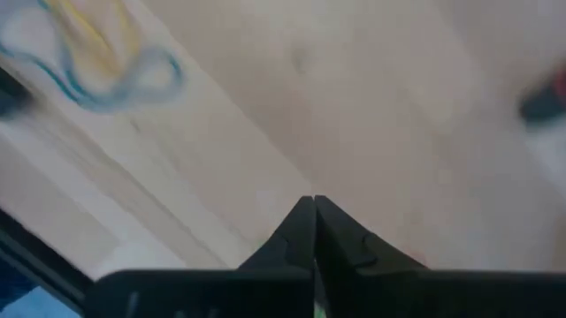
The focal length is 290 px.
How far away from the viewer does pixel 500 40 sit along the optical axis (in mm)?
191

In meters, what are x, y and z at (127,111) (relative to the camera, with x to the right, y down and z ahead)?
(-0.106, -0.032, 0.198)

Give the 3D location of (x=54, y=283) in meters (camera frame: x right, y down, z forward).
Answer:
(-0.185, 0.102, 0.232)

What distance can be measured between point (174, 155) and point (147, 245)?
0.080m

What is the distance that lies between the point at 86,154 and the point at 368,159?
205 mm

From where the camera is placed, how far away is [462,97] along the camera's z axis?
0.201m

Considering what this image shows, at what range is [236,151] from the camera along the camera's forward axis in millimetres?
208

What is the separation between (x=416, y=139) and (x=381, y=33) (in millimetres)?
79

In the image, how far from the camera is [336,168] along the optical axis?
213 millimetres

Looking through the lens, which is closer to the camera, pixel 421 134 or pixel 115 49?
pixel 115 49

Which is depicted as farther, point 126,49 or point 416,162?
point 416,162

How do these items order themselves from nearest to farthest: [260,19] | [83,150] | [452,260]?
1. [260,19]
2. [83,150]
3. [452,260]

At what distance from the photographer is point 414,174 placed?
0.216 m

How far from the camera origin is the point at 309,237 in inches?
2.70

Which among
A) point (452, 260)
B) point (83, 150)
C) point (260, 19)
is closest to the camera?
point (260, 19)

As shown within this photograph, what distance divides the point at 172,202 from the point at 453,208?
0.719ft

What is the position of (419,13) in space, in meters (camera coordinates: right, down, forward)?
(0.090, -0.094, 0.185)

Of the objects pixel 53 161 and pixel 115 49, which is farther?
pixel 53 161

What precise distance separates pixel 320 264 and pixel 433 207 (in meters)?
0.174

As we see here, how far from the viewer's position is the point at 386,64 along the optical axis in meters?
0.193

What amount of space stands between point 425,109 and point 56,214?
0.941 feet

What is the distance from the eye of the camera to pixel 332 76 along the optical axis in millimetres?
195

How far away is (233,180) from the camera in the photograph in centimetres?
21.4
